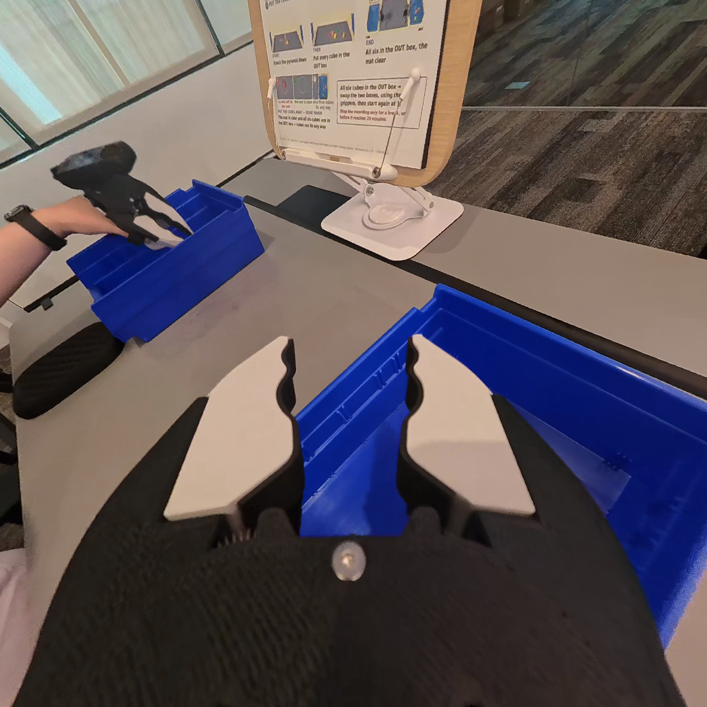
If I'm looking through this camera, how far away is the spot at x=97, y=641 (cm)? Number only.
4.4
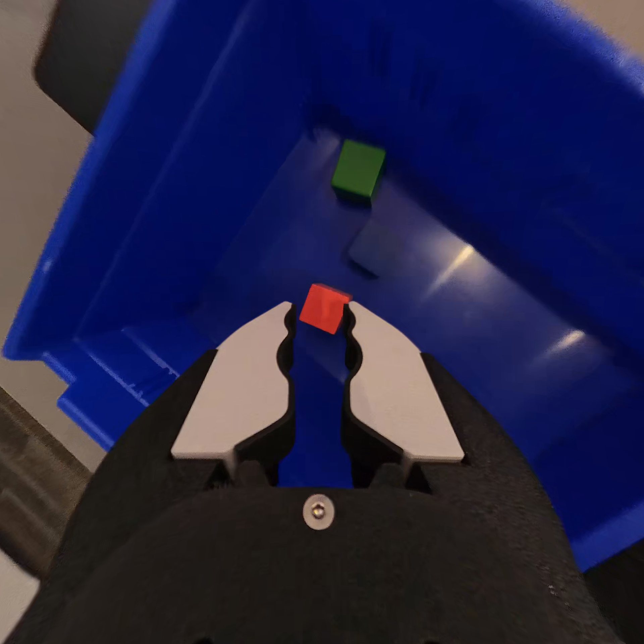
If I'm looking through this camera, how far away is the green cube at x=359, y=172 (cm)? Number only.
15.1
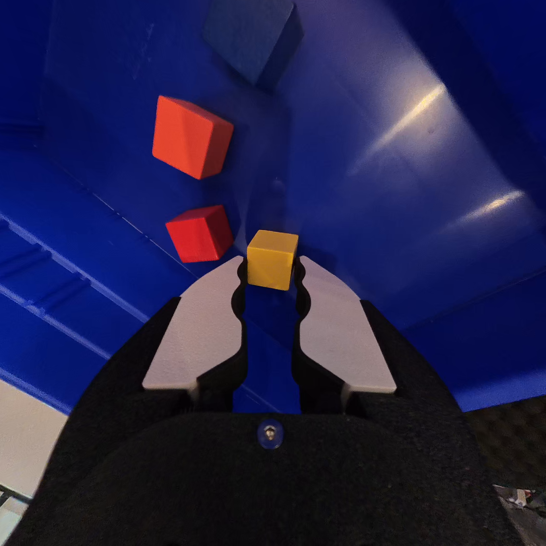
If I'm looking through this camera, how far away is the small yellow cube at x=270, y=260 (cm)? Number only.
12.3
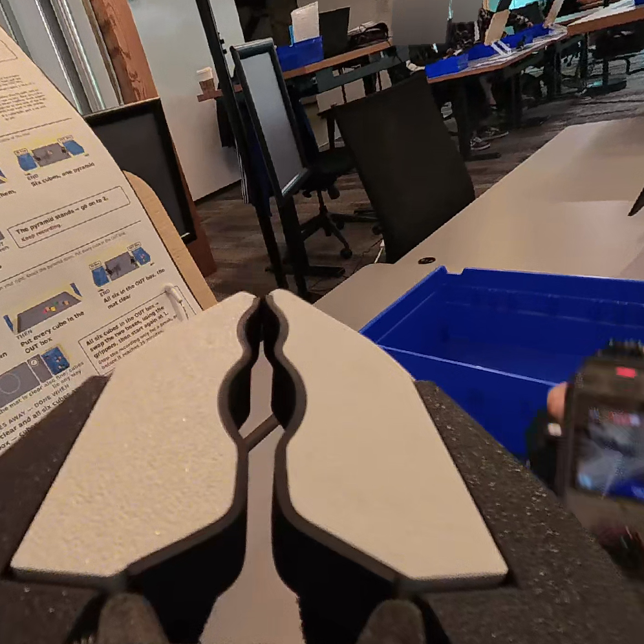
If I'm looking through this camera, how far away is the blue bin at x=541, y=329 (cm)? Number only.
66.6
